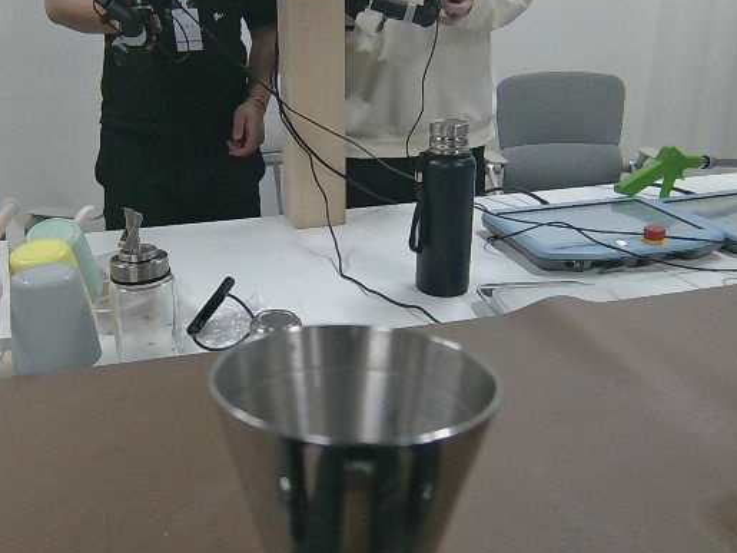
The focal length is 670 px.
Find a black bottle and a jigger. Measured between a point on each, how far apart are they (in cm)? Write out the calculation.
Black bottle: at (447, 166), depth ≈ 82.3 cm
Jigger: at (367, 444), depth ≈ 16.9 cm
Offset in the image plane ≈ 22.9 cm
Depth offset = 82.3 − 16.9 = 65.4 cm
Straight-line distance = √(offset in the image plane² + depth offset²) = √(22.9² + 65.4²) = 69.3 cm
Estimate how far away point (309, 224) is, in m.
1.160
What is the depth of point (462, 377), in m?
0.217
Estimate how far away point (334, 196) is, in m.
1.149
